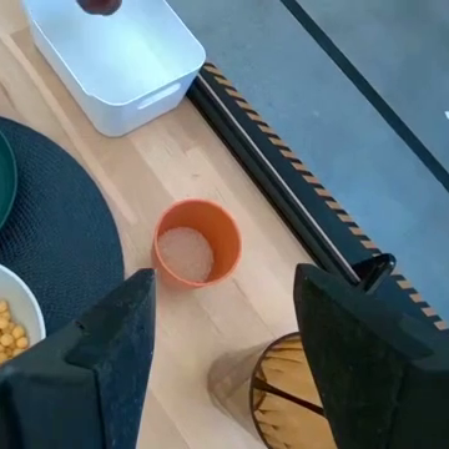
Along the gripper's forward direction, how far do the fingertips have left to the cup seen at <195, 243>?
0.320 meters or so.

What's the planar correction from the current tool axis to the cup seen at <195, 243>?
Move the gripper 0.005 meters to the right and 0.126 meters down.

